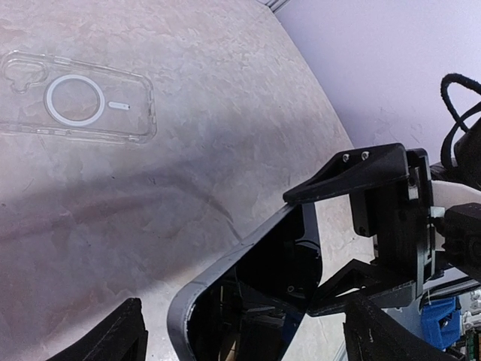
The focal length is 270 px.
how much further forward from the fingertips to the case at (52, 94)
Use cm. 12.8 centimetres from the fingertips.
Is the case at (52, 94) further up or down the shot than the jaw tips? In the shot, the case at (52, 94) appears further up.
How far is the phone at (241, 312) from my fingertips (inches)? It's 0.1 inches.
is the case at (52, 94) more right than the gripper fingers No.
